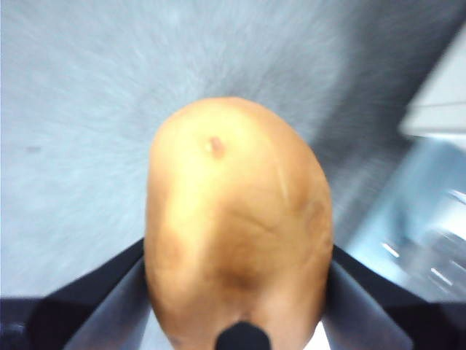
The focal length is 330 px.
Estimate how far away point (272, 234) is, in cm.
8.0
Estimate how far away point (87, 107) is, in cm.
17.8
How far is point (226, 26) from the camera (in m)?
0.175
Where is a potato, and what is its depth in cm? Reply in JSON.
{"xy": [238, 244], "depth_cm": 7.9}
